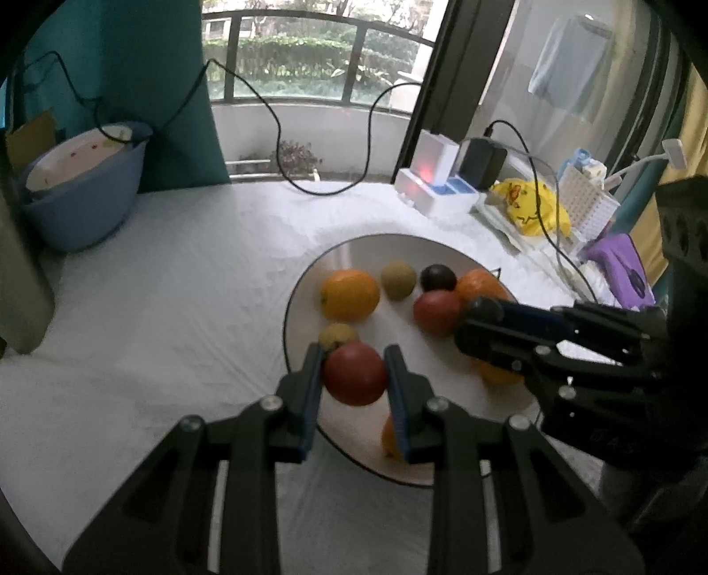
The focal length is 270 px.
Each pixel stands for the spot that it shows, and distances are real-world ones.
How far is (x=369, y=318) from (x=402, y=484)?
10.8 cm

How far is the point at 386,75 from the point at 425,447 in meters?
2.02

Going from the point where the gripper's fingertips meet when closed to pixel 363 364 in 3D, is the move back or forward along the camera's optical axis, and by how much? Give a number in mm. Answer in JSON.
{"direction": "back", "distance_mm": 29}

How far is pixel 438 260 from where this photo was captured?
0.21m

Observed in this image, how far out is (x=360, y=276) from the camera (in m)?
0.16

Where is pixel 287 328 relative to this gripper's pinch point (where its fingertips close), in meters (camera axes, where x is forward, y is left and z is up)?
(0.005, 0.033, 0.013)

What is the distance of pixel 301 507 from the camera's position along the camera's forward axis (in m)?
0.10

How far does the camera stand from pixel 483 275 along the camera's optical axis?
0.17 m

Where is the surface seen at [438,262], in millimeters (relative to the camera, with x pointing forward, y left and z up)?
(208, -68, 19)

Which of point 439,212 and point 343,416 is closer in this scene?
point 343,416

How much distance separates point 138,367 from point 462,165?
404 millimetres

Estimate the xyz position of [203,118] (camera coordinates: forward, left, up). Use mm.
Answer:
(184, 135, 152)

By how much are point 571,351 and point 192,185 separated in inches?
16.94

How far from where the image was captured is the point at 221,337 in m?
0.15

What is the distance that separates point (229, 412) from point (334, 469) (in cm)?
6.3

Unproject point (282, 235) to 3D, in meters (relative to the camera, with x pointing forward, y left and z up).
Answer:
(0.221, 0.059, 0.042)

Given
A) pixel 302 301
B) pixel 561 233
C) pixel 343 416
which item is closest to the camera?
pixel 343 416

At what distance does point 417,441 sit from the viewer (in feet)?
0.22

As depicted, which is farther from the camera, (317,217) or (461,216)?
(461,216)

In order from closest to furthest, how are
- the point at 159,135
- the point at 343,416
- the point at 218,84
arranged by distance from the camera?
1. the point at 343,416
2. the point at 159,135
3. the point at 218,84

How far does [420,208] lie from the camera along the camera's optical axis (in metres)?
0.29

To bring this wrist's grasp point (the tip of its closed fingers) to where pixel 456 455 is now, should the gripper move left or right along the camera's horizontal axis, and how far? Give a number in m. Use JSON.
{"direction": "right", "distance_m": 0.027}

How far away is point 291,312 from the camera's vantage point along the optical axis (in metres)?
0.14

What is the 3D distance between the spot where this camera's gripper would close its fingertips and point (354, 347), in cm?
2.5

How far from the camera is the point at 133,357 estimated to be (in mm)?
123

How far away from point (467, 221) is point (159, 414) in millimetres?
342

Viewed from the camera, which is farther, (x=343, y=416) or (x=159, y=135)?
(x=159, y=135)
